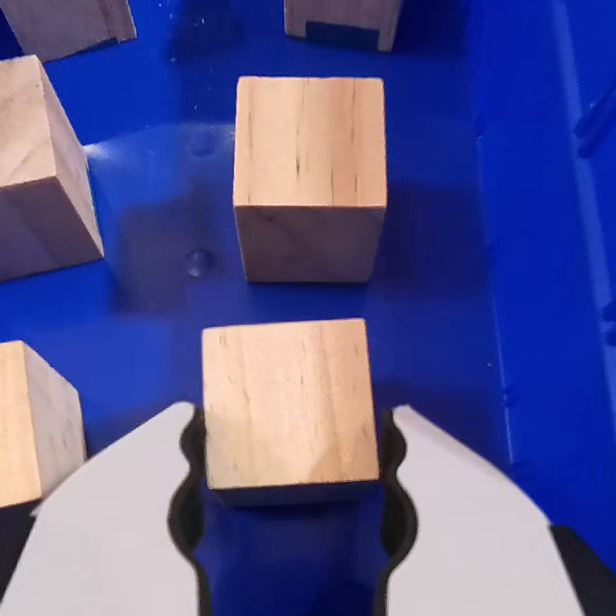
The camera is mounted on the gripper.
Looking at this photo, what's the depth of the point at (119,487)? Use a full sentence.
The point at (119,487) appears at a camera distance of 9.5 cm.
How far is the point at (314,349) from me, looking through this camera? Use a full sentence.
The point at (314,349) sits 13.9 cm from the camera.
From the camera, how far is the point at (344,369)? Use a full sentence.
The point at (344,369) appears at a camera distance of 13.7 cm.
